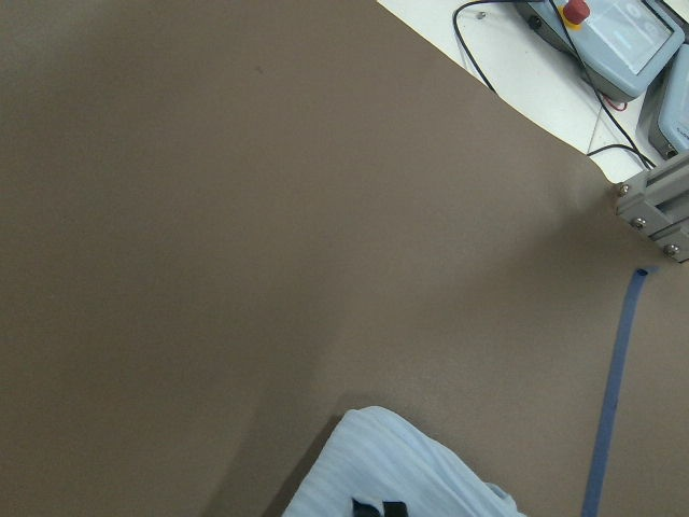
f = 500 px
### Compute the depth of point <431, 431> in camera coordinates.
24.2 centimeters

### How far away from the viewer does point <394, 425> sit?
21.9 centimeters

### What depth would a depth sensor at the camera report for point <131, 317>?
21.0 centimeters

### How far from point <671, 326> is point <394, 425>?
23.6 centimeters

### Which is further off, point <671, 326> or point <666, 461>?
point <671, 326>

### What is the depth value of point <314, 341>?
23.7 centimeters

